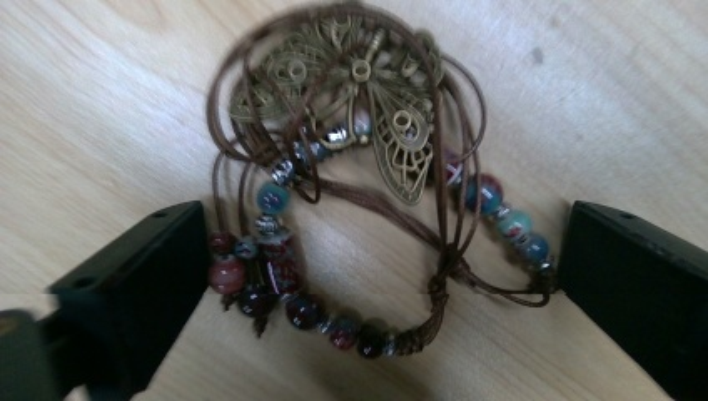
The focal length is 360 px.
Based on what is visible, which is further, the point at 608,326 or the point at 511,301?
the point at 511,301

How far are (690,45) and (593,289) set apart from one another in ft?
0.20

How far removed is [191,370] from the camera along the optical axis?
0.340 feet

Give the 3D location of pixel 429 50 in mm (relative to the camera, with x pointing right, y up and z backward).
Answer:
(17, 33, -81)

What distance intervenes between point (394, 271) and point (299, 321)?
0.092ft

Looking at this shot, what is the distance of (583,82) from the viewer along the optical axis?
0.09 metres

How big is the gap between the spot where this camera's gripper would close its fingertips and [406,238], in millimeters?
19

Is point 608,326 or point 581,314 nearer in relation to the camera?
point 608,326

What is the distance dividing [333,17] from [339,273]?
0.204ft

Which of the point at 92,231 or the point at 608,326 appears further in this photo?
the point at 92,231

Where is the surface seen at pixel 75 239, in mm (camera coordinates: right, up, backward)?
(-73, -10, -94)

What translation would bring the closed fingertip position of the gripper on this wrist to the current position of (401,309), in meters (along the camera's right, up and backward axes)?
(0.004, -0.023, 0.013)

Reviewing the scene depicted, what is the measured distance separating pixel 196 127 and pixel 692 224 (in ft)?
0.42

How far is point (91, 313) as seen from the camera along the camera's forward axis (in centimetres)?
5.3

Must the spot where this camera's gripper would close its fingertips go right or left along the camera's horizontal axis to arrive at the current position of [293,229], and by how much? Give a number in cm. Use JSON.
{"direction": "left", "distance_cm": 2.4}

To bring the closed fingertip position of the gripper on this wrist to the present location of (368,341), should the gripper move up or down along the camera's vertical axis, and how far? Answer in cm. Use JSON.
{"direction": "down", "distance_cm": 3.1}

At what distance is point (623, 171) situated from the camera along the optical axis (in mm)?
91

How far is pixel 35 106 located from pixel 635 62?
144mm

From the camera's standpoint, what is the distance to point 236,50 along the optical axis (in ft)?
0.28

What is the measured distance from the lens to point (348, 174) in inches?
3.58

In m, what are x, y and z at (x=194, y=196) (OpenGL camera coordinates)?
(-0.040, 0.001, -0.092)

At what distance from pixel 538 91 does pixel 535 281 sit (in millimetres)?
49

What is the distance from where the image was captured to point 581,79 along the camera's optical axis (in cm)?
8.6

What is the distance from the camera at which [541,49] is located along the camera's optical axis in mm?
85

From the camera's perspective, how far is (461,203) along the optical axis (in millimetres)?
90
